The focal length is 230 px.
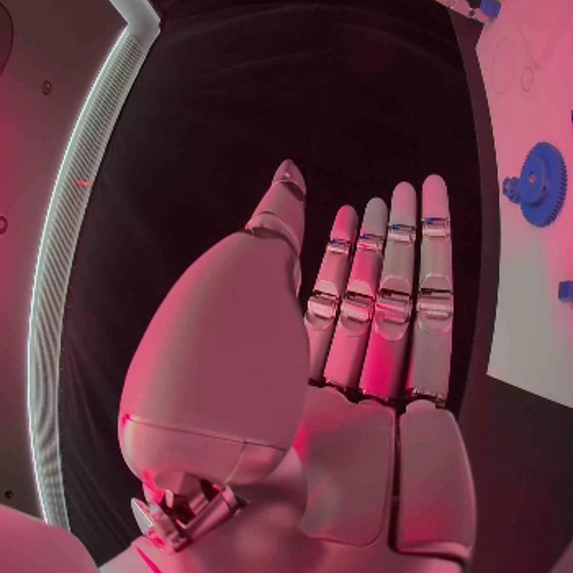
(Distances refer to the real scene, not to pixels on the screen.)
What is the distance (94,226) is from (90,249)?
9.3cm

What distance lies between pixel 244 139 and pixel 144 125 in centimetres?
59.5

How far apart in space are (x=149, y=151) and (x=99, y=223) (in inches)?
15.18

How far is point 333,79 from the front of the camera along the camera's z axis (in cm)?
53.8

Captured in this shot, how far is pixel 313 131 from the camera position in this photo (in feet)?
1.786

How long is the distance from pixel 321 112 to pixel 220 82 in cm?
43.2

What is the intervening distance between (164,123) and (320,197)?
72.0cm

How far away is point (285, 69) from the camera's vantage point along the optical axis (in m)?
0.590

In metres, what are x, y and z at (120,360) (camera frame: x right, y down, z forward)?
(-0.598, 0.235, 0.669)

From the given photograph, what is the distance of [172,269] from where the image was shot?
637mm

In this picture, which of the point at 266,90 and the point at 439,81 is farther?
the point at 266,90

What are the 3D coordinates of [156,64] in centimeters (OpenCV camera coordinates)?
(-71.7, -95.6, 84.3)

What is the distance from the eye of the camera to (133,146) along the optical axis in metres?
0.788

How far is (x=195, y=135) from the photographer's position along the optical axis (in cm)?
67.3

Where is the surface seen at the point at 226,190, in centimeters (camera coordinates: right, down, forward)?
(-17.3, -22.0, 60.6)

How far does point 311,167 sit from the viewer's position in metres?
0.537

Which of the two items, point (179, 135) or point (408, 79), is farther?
point (179, 135)

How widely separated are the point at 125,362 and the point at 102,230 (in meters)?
0.505

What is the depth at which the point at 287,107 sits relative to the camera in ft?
1.886

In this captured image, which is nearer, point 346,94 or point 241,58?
point 346,94

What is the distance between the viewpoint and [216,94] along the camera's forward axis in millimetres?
667
